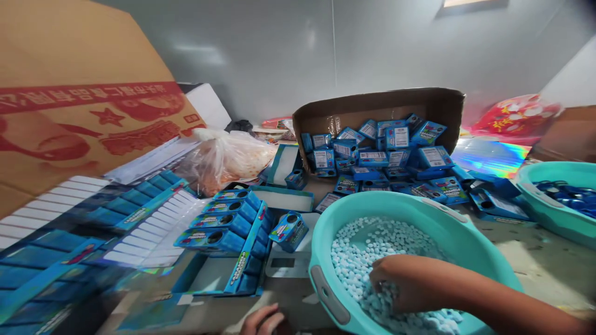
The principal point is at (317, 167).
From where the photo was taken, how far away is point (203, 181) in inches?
22.47

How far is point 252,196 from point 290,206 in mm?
201

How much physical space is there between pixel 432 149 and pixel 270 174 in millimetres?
584

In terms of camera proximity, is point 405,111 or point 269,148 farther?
point 269,148

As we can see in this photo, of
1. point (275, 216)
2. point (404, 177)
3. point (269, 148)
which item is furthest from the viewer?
point (269, 148)

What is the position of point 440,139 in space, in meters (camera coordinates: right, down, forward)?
(0.426, -0.129, 0.509)

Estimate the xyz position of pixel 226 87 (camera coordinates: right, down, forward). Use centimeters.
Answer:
(-63.3, -74.5, 101.9)

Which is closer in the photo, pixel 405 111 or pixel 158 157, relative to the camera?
pixel 158 157

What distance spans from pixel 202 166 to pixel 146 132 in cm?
21.4

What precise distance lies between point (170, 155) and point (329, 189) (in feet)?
1.797

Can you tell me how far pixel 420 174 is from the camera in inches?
19.10

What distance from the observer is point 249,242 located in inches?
11.69

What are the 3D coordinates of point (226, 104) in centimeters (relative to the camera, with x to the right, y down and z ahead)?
(-65.2, -60.7, 105.3)

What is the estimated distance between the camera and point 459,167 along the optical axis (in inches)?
19.11

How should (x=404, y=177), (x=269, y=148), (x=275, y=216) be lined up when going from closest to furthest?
(x=275, y=216) → (x=404, y=177) → (x=269, y=148)

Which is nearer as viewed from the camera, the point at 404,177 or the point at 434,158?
the point at 434,158

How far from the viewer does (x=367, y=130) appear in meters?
0.596

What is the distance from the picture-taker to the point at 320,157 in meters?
0.563

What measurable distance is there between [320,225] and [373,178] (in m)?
0.269

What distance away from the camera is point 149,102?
1.626 feet

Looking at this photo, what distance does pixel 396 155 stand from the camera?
52.7cm

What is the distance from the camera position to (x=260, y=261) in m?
0.324

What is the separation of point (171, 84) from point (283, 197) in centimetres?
70.7
